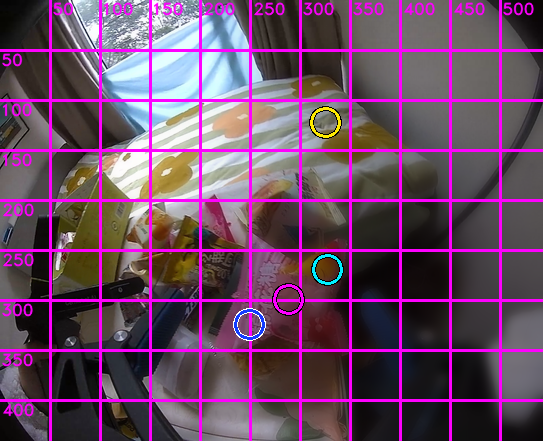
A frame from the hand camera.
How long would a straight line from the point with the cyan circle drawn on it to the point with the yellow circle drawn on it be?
26.2 inches.

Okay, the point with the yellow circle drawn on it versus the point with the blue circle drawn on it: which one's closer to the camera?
The point with the blue circle drawn on it.

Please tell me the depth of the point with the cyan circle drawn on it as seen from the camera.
6.7 inches.

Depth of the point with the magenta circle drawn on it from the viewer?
5.9 inches.

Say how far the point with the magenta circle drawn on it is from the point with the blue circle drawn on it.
1.6 inches.

